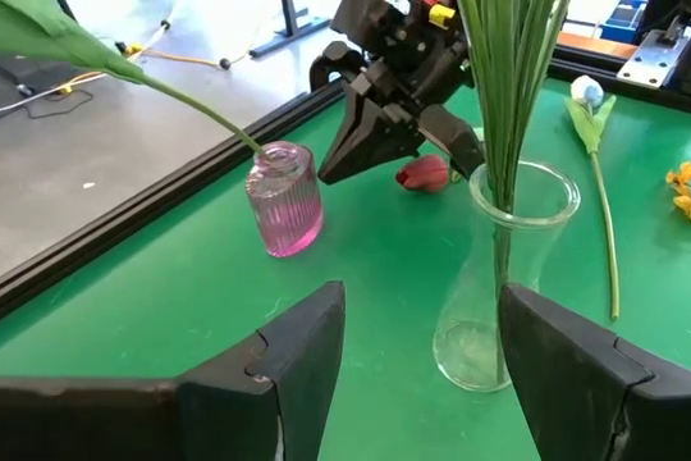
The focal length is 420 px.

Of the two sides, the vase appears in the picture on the right.
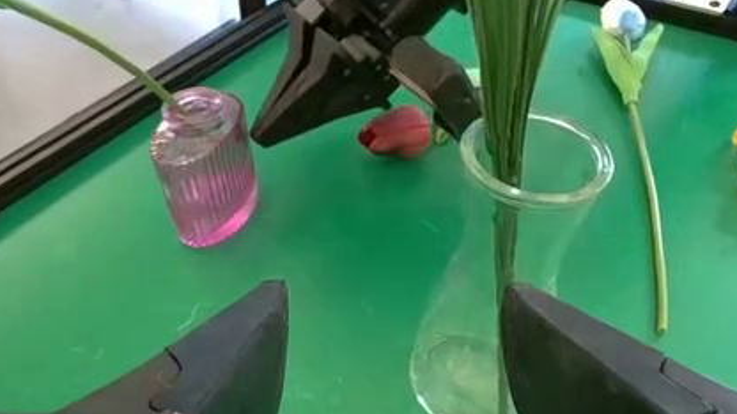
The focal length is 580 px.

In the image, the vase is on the right.
